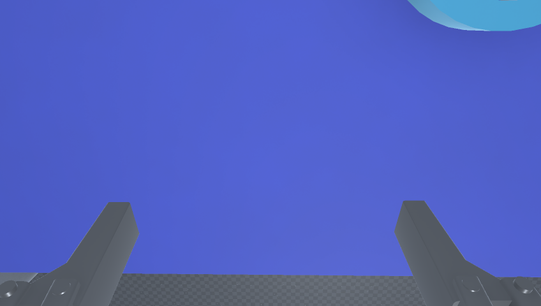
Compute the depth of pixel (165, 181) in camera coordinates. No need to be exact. Roughly 21cm
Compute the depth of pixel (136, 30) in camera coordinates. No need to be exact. Roughly 18cm
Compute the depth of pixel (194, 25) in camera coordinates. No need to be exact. Roughly 18cm
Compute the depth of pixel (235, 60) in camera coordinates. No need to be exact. Roughly 18cm
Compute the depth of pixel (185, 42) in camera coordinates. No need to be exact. Roughly 18cm
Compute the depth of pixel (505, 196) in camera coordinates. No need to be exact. Roughly 21cm
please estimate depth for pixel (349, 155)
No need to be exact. Roughly 20cm
